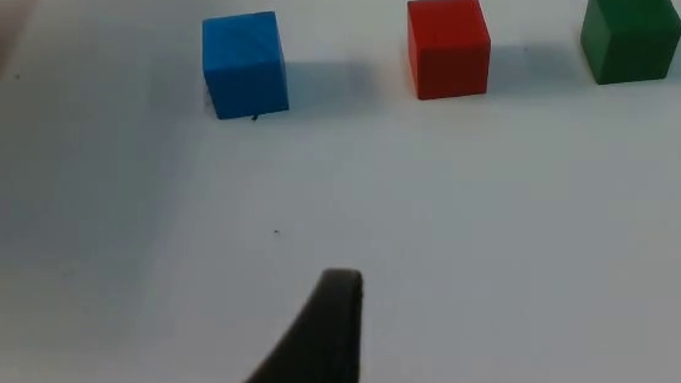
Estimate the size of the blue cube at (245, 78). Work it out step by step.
Real size: about 6.9 cm
Edges: (237, 15), (250, 116)
Size in the image = sqrt((250 - 237)^2 + (116 - 15)^2) = 102 px
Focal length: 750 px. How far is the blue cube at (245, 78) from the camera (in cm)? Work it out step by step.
Depth = focal length * real size / size in the image = 750 * 6.9 / 102 = 50.7 cm
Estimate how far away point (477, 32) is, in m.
0.489
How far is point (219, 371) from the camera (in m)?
0.397
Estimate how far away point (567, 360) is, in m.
0.392
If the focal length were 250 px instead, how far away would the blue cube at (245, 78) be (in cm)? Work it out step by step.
Depth = focal length * real size / size in the image = 250 * 6.9 / 102 = 16.9 cm
